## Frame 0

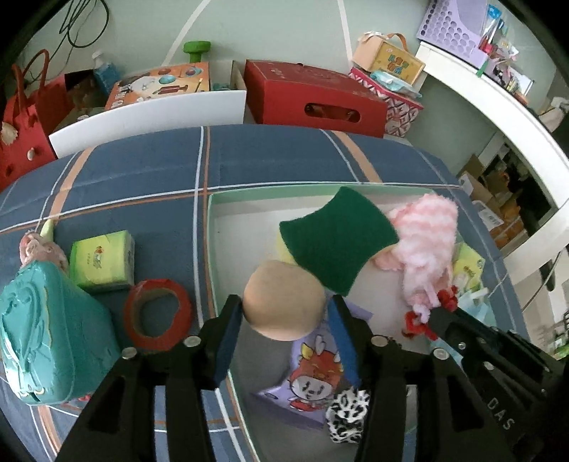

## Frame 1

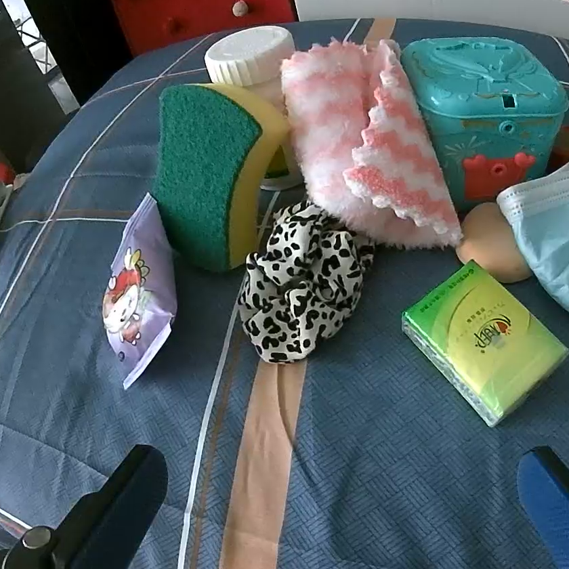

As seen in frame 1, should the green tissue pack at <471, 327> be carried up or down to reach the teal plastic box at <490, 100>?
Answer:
up
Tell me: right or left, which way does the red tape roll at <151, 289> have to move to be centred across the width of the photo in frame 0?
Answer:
right
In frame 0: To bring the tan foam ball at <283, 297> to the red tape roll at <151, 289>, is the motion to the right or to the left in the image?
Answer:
left
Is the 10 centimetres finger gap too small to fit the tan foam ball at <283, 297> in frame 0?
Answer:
no
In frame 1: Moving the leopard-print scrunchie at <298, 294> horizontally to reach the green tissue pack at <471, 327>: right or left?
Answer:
right
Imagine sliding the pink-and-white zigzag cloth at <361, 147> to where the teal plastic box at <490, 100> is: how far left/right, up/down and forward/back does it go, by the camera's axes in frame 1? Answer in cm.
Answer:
right: 6.1 / up: 2.7 / back: 0.6
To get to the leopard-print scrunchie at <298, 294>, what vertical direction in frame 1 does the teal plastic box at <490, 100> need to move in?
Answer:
down
